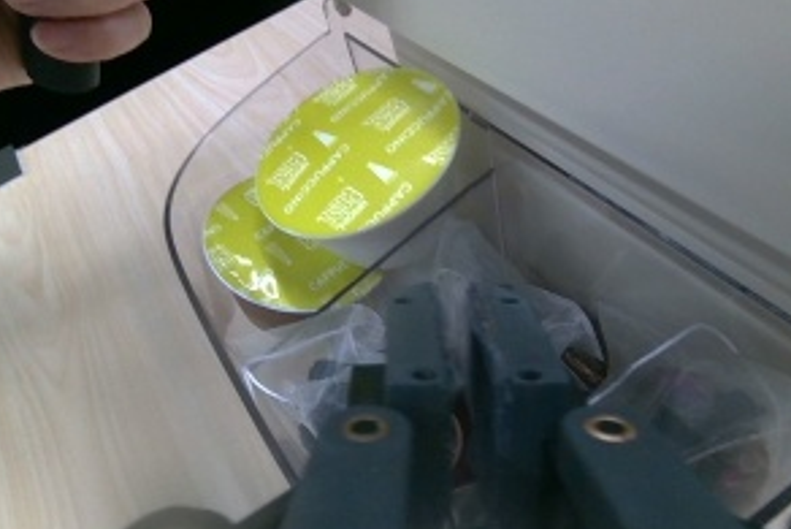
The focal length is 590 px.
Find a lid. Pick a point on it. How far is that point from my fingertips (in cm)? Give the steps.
Where the fingertips would meet: at (446, 332), depth ≈ 11.2 cm
Lid: at (364, 145), depth ≈ 13.9 cm
Forward = object depth - fingertip depth = 13.9 - 11.2 = 2.7 cm
Right of the fingertips ≈ -1.7 cm
Down from the fingertips ≈ -4.2 cm
Straight-line distance = √(forward² + right² + down²) = √(2.7² + (-1.7)² + (-4.2)²) = 5.3 cm
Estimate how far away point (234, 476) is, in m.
0.224
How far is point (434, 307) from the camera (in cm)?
11.2
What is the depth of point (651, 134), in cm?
9.4
